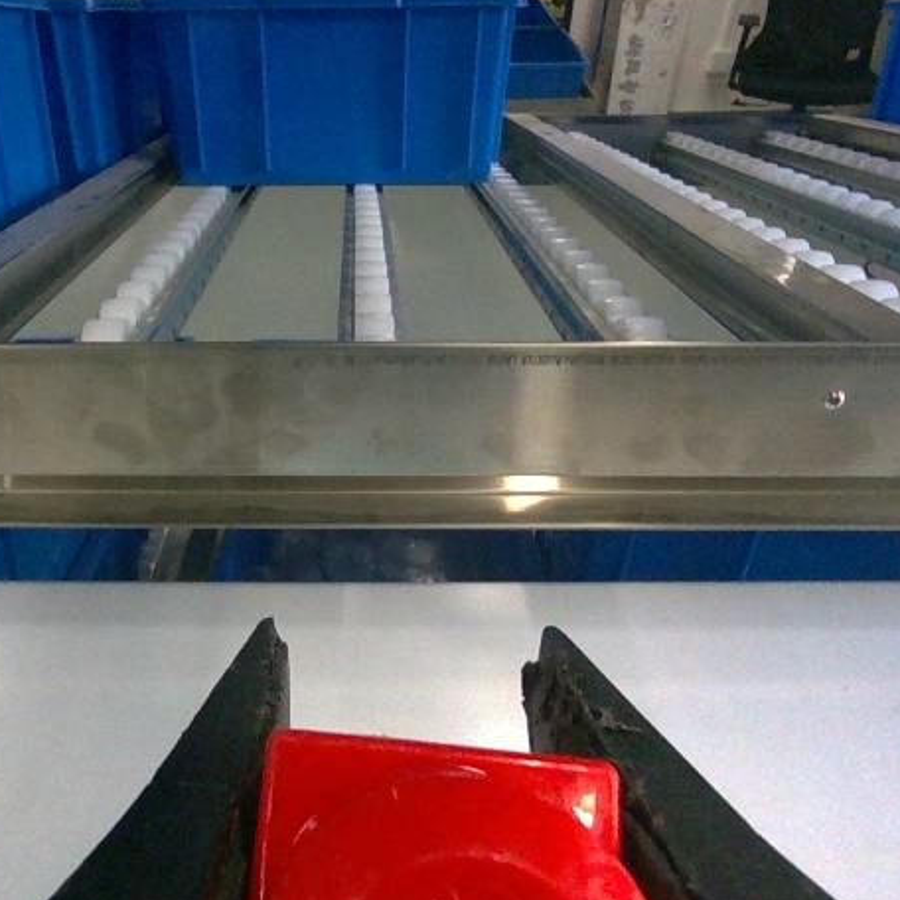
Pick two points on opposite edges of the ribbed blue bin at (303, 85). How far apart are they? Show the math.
Physical size ≈ 32.5 cm
Opposite edges: (165, 87), (505, 84)
Apparent size = √((505 − 165)² + (87 − 84)²) = 340 px
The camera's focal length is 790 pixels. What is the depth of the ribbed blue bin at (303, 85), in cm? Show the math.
Distance = focal length × physical size / apparent size = 790 × 32.5 / 340 = 75.5 cm
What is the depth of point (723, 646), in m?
0.43
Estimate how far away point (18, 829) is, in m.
0.36
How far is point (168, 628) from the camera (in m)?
0.45
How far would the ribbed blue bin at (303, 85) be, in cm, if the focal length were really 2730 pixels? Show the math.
Distance = focal length × physical size / apparent size = 2730 × 32.5 / 340 = 261.0 cm
